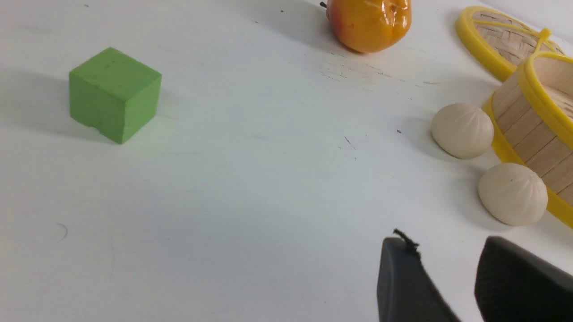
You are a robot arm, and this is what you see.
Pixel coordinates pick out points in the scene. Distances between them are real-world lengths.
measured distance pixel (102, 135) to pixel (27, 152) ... 3.8 cm
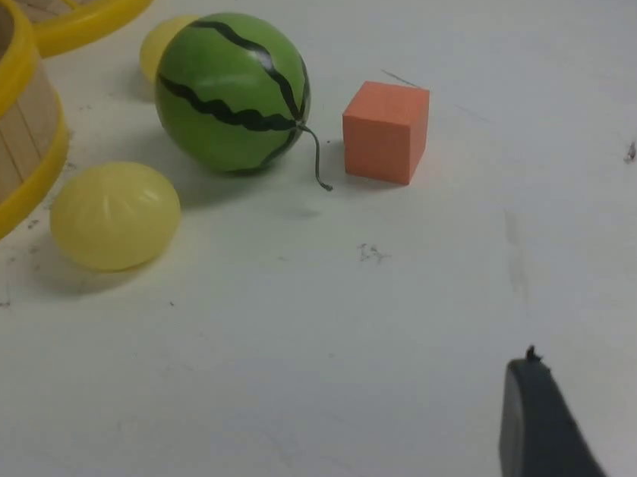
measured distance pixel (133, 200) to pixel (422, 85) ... 19.3 cm
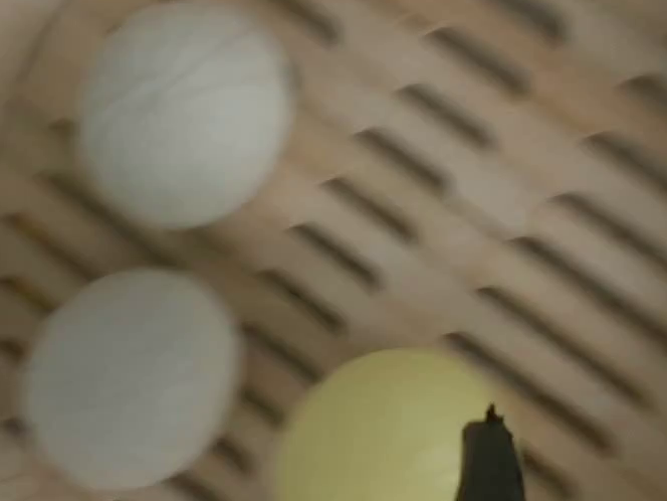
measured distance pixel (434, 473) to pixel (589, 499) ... 4.6 cm
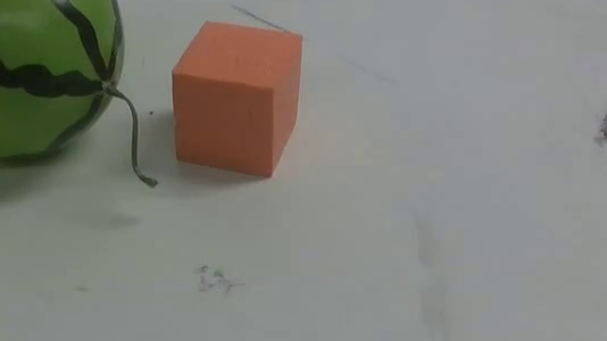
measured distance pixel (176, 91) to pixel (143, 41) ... 8.2 cm
